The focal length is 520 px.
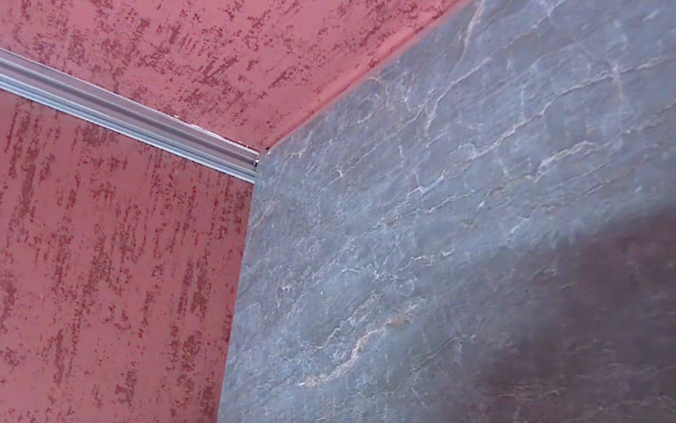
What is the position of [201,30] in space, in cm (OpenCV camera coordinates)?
(-14.6, -17.8, 59.2)

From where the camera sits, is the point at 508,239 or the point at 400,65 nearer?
the point at 508,239

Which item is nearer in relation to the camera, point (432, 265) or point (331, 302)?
point (432, 265)

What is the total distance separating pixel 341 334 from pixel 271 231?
0.775ft

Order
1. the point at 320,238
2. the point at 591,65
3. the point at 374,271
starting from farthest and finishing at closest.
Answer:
the point at 320,238
the point at 374,271
the point at 591,65

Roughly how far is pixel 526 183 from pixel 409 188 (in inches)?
4.89

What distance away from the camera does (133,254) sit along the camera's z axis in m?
0.730

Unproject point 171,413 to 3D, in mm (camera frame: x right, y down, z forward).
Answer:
(-234, 266, 704)

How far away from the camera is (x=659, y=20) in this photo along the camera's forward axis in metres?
0.303

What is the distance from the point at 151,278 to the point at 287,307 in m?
0.251

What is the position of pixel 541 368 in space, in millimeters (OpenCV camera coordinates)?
(121, 87, 296)

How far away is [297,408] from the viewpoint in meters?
0.511

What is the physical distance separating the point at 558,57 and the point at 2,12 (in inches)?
22.93

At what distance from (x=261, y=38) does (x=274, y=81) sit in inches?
3.08

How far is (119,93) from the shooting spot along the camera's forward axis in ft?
2.423

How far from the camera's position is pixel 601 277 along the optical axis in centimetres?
28.2

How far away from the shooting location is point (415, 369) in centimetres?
38.5

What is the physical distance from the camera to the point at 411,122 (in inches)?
18.97

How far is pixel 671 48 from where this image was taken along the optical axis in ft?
0.960

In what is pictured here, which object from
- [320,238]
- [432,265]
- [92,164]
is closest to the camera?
[432,265]

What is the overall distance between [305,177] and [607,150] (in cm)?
38.6

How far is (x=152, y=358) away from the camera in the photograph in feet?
2.324

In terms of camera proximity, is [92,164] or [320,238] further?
[92,164]
